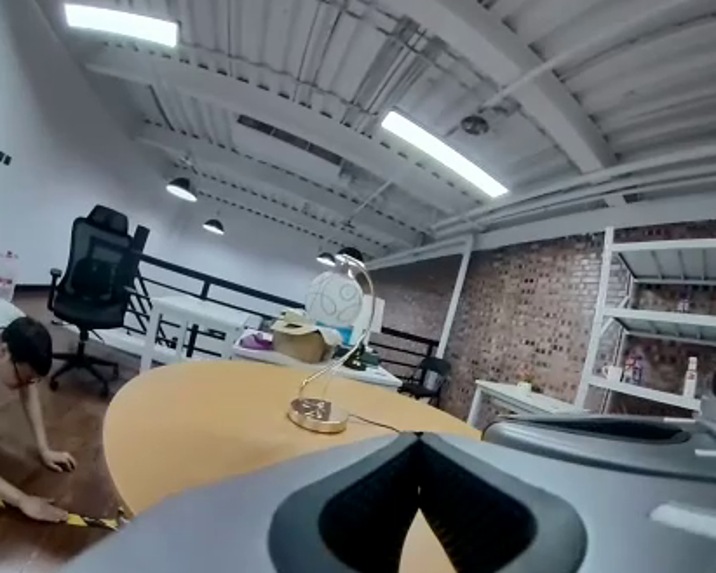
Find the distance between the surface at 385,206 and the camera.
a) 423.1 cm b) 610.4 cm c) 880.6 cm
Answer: a)
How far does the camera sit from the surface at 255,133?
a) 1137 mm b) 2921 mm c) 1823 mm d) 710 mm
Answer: b)
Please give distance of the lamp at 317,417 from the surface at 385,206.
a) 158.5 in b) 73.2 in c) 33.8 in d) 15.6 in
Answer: a)
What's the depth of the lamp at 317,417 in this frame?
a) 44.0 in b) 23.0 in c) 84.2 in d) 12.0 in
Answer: b)
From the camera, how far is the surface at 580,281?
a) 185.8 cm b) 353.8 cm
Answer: a)
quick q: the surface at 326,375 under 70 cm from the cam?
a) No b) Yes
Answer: a)
